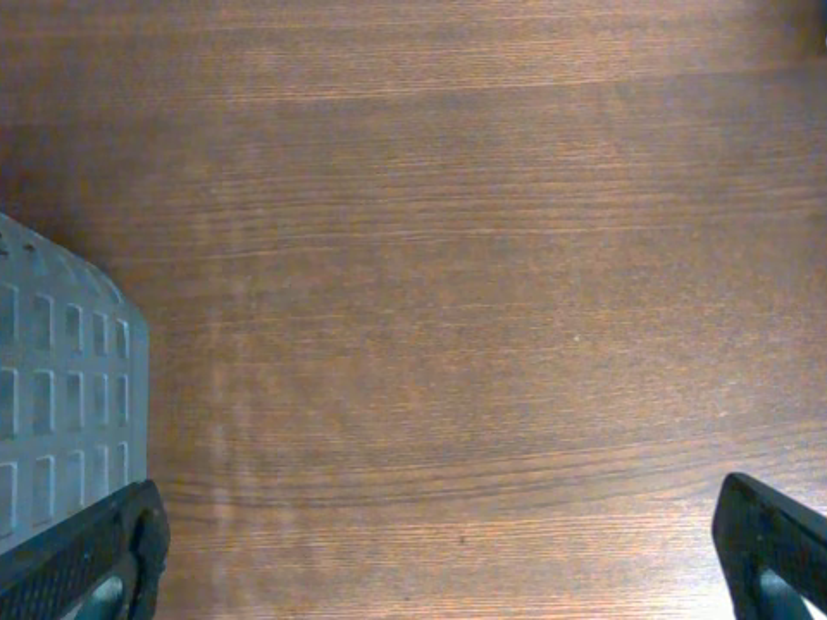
lateral delta fingertips to the grey basket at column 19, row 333
Answer in a sentence. -> I need to move sideways to line up with the grey basket, and the move is 169 mm left.
Given the gripper's current pointing direction, how far ahead of the fingertips is the grey basket? Answer in a sentence. -> The forward offset of the grey basket from the gripper's fingertips along the tool axis is 124 mm.
